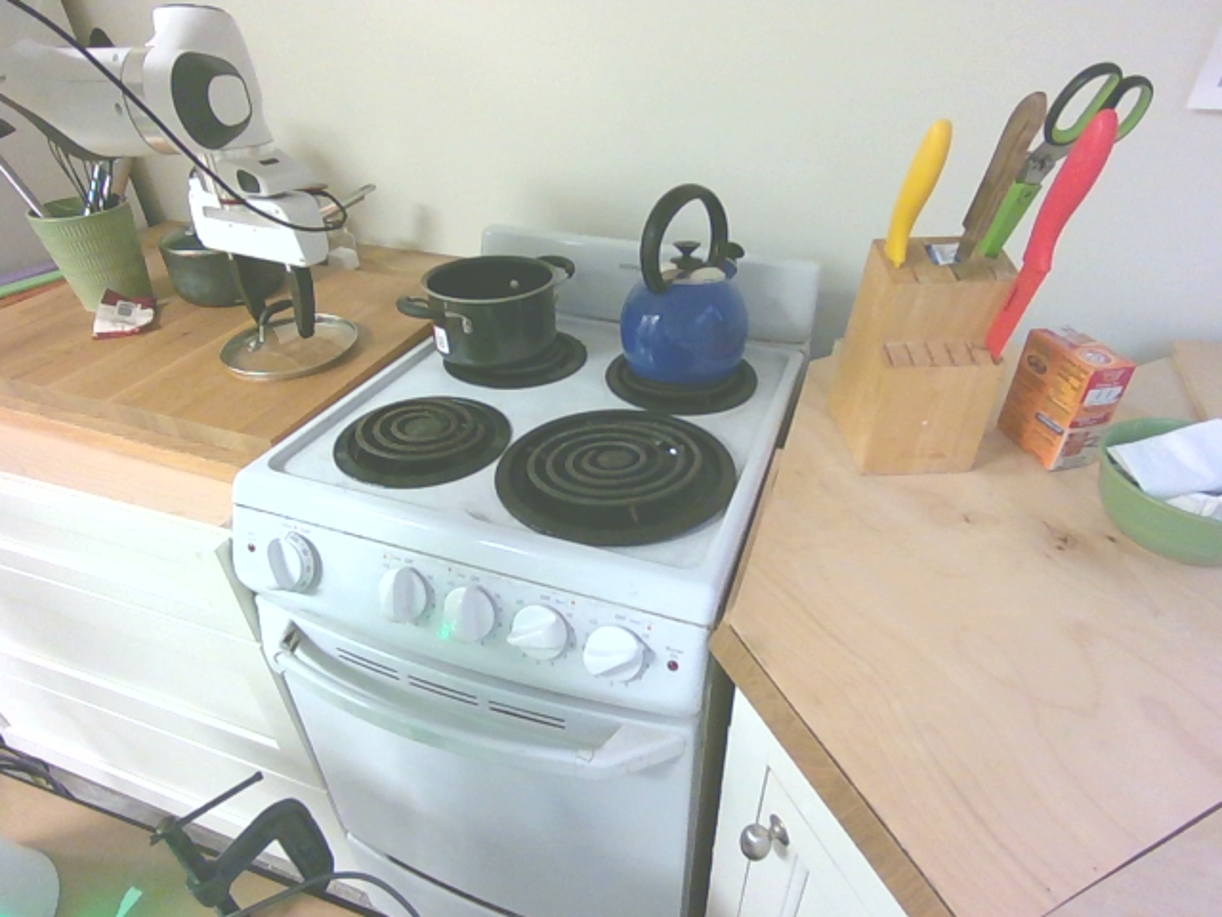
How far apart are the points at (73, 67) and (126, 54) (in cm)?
5.0
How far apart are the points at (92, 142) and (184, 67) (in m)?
0.122
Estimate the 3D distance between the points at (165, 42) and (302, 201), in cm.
17.9
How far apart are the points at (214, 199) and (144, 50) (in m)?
0.194
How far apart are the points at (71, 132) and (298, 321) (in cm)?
27.6
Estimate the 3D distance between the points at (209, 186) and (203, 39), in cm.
14.7
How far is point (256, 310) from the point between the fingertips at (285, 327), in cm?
4.5
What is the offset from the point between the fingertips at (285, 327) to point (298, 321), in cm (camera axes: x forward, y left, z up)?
-4.0, -3.4, 0.0
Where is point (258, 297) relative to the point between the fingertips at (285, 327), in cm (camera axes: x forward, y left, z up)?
0.3, 3.5, 3.9
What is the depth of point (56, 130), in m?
0.690
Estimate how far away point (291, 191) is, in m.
0.803
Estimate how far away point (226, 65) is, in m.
0.715
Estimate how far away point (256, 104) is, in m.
0.792
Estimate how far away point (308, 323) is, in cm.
90.2
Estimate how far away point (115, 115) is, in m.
0.681
